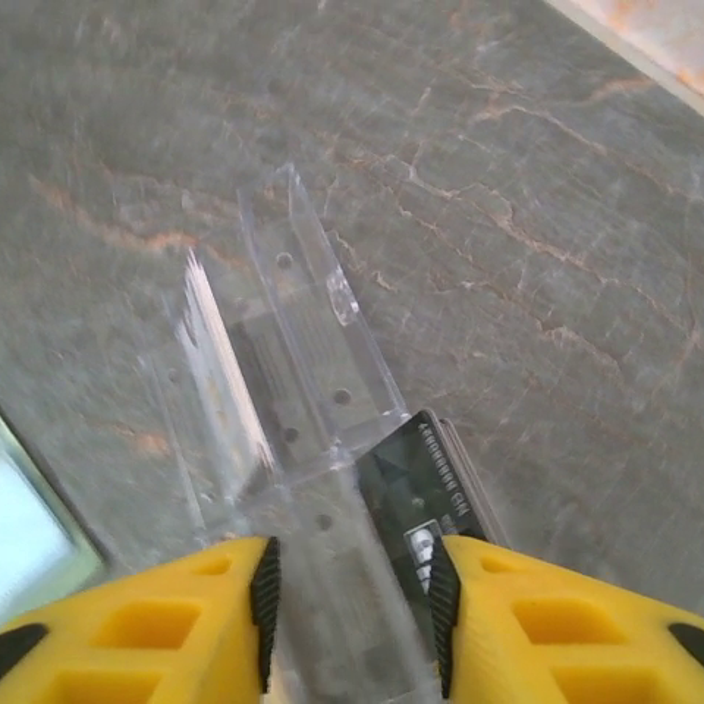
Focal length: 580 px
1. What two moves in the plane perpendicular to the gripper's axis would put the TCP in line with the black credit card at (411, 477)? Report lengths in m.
0.017 meters to the right, 0.036 meters down
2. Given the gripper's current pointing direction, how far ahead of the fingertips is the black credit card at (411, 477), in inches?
2.6 inches
